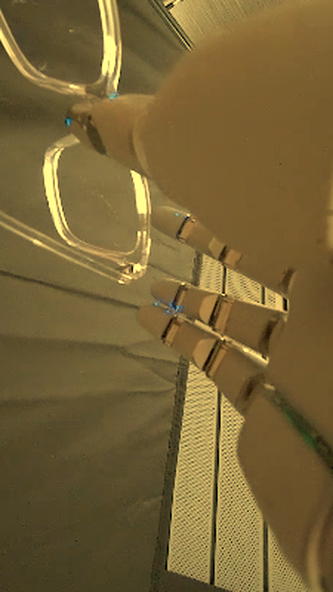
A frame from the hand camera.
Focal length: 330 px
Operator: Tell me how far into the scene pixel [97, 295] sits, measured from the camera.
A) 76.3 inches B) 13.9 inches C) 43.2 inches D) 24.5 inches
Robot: D) 24.5 inches
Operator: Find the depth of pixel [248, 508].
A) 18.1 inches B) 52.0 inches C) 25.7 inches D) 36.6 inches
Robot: B) 52.0 inches
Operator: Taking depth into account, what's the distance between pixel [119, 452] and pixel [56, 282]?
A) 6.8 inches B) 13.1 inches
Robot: B) 13.1 inches
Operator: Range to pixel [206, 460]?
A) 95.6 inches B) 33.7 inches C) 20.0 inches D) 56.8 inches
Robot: D) 56.8 inches
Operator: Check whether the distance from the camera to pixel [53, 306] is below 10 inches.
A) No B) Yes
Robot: A) No
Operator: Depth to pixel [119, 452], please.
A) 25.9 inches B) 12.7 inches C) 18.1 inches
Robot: A) 25.9 inches
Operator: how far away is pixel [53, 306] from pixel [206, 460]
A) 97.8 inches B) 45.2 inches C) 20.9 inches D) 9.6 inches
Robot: B) 45.2 inches
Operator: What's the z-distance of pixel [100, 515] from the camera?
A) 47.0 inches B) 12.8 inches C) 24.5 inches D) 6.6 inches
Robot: C) 24.5 inches
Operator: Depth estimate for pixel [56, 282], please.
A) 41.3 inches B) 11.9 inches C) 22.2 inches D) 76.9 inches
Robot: C) 22.2 inches
